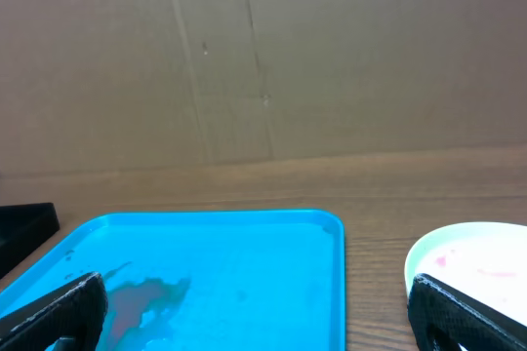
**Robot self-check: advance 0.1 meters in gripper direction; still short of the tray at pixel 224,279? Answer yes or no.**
Yes.

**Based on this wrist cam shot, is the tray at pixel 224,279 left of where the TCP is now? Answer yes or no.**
Yes.

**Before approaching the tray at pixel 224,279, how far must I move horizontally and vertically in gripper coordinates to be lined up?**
0.037 meters left, then 0.189 meters down.

